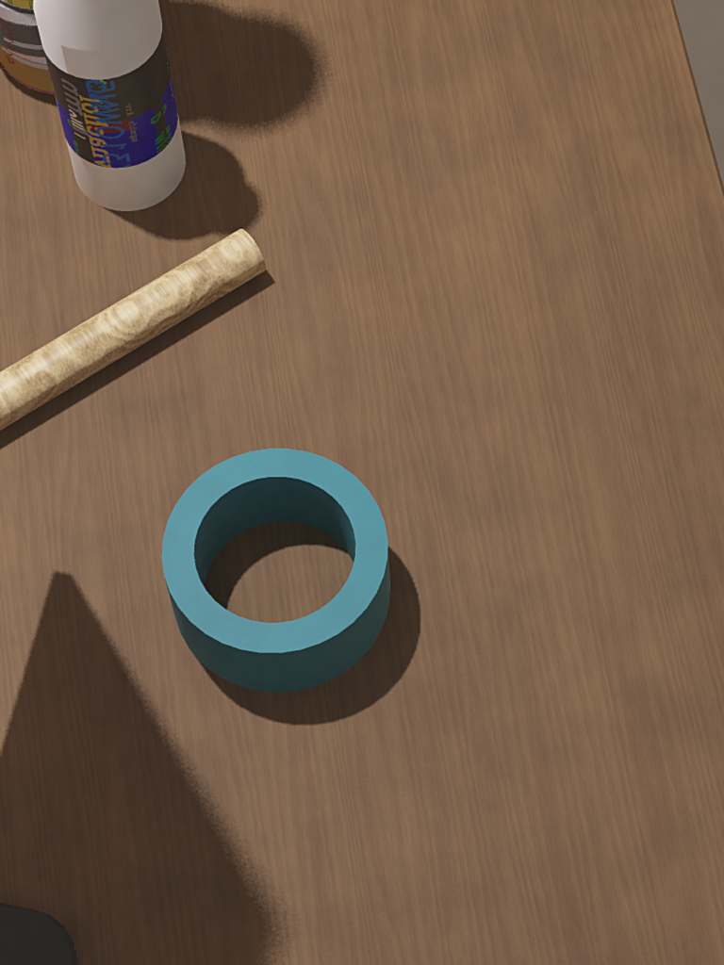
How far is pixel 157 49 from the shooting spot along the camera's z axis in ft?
3.814

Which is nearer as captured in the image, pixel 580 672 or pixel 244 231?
pixel 580 672

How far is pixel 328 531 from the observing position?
3.810 feet

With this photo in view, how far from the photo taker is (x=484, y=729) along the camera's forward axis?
3.659 ft

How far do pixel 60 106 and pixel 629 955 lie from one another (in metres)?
0.503

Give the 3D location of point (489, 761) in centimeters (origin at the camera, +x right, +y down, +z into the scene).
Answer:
(6.0, 13.1, 110.8)

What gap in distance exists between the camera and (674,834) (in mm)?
1089

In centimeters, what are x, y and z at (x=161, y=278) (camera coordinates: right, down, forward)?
(-10.2, -10.4, 120.8)

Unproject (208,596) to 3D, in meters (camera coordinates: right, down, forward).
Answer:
(-0.071, 0.053, 1.099)

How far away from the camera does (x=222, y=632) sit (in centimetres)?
109.0

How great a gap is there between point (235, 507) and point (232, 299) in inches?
5.43

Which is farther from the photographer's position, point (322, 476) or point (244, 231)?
point (244, 231)

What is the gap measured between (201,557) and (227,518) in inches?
0.95

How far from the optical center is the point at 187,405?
1.200m

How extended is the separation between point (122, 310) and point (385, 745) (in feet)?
0.862

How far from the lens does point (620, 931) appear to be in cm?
106.9

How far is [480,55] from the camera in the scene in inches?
50.94

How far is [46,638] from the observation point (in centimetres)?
114.4

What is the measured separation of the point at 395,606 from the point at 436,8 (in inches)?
14.24

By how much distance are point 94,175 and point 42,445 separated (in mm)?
148
